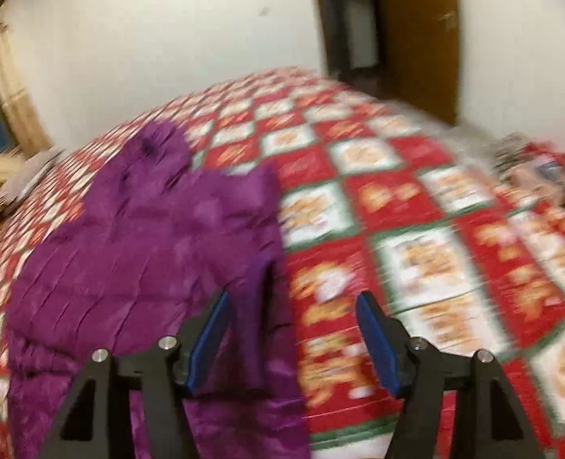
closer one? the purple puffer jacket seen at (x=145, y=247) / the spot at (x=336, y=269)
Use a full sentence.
Of the purple puffer jacket seen at (x=145, y=247) and the spot at (x=336, y=269), the one in front from the camera's view is the spot at (x=336, y=269).

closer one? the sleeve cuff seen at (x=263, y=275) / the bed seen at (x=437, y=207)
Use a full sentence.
Of the sleeve cuff seen at (x=263, y=275) and the bed seen at (x=437, y=207), the one in front from the camera's view is the sleeve cuff.

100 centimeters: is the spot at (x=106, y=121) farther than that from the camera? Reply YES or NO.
YES

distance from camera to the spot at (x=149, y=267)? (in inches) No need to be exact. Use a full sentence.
Measured from the camera, the spot at (x=149, y=267) is 8 inches away.

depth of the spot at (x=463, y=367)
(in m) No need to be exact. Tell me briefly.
The spot at (x=463, y=367) is at a depth of 0.06 meters.

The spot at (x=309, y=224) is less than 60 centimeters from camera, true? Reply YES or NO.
YES

